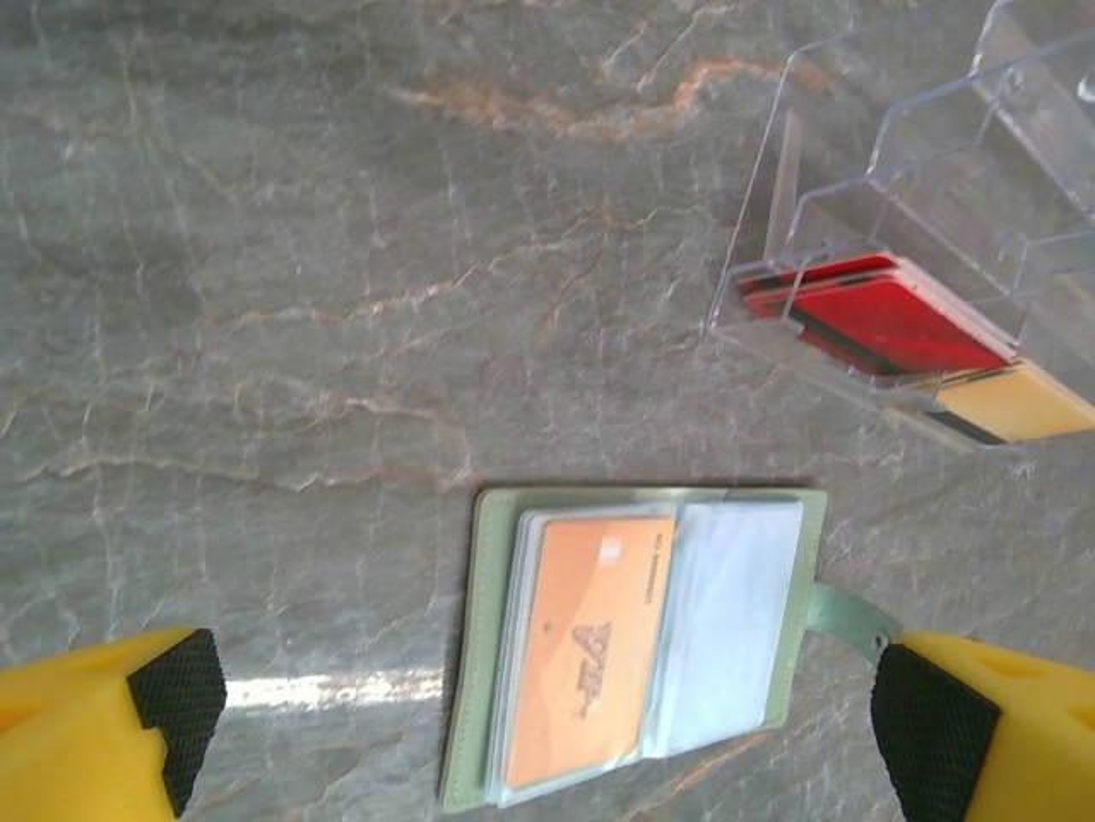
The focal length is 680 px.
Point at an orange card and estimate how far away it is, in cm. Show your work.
Pixel: (599, 598)
Edge pixels: (569, 772), (611, 520)
Apparent size = √((611 − 569)² + (772 − 520)²) = 255 px
True size ≈ 8.6 cm
Depth = focal length × true size / apparent size = 680 × 8.6 / 255 = 22.9 cm
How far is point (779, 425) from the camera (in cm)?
26.4
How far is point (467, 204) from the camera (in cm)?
18.3
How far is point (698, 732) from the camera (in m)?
0.25
